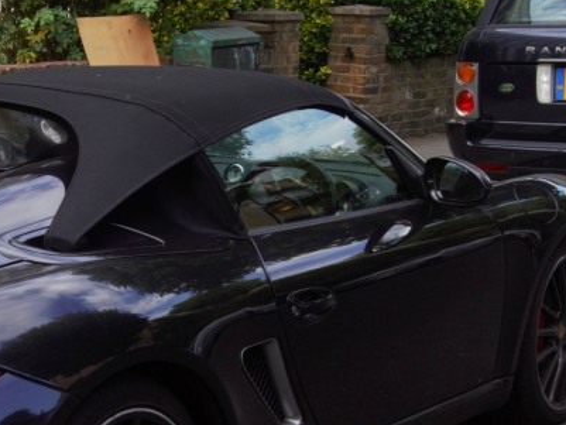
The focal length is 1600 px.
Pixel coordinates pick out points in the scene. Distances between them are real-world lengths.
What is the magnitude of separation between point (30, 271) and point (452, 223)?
1.92 metres

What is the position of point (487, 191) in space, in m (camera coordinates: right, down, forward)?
(0.68, -0.07, 5.56)

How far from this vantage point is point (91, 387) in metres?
3.71

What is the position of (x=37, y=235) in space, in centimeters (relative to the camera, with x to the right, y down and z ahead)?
(-63, 6, 411)

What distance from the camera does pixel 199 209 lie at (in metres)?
4.48

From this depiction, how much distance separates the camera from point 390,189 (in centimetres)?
533

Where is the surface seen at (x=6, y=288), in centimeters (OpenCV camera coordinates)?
(-66, 18, 379)

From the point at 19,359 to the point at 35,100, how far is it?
122 cm

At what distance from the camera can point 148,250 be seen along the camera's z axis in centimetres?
426

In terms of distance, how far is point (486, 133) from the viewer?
30.2 feet

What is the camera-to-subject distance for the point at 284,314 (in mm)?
4474

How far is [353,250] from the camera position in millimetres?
4893

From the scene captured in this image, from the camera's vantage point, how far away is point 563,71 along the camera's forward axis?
29.2 feet

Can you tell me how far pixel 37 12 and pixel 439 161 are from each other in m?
6.56

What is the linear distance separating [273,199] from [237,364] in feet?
2.24

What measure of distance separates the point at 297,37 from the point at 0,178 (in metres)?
9.00

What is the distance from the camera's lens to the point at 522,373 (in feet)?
19.5
